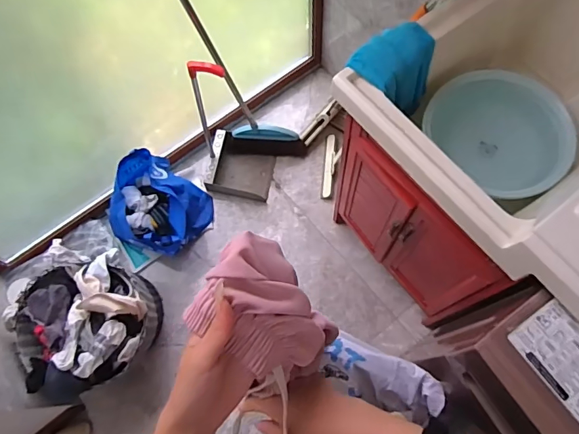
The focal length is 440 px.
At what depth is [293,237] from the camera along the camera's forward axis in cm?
174.7

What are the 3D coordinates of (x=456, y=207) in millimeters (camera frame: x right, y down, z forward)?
(309, -18, 815)

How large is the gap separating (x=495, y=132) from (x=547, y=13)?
11.34 inches

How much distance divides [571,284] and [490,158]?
0.43 m

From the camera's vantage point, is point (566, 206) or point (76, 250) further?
point (76, 250)

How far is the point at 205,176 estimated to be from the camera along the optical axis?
1.76 m

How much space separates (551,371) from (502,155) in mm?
516

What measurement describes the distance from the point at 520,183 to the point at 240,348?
0.87 metres

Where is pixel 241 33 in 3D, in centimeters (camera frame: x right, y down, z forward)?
(-18.6, -71.6, 171.7)

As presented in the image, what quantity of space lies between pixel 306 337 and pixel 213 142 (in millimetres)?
1370

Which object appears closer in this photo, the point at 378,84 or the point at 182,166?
the point at 378,84

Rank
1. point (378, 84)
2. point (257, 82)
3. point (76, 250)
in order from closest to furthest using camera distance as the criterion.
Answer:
point (378, 84), point (76, 250), point (257, 82)

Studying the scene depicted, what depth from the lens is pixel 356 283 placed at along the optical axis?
5.315 ft

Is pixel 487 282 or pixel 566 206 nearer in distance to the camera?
pixel 566 206

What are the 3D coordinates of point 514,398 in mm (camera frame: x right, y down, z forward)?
(352, 285, 689)

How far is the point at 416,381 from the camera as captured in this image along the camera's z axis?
86.5 centimetres

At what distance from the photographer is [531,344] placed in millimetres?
714

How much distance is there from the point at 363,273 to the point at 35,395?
110.3 centimetres

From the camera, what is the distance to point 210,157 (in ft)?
5.70

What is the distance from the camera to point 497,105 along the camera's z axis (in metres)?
1.01

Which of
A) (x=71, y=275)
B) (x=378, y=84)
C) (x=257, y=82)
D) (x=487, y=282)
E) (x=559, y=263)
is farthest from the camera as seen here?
(x=257, y=82)

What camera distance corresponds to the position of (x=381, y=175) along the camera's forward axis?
1057 millimetres

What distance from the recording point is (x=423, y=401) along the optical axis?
0.88m
